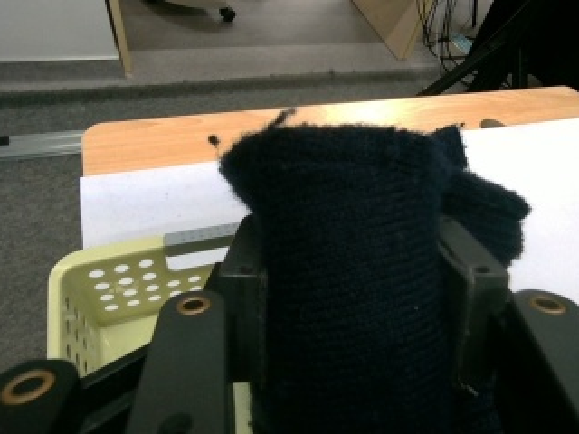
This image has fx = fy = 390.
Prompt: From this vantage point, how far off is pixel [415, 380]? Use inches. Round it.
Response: 3 in.

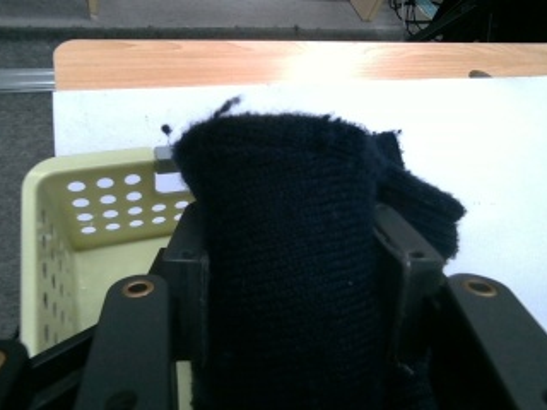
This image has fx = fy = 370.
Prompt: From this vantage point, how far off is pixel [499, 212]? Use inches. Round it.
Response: 15 in.

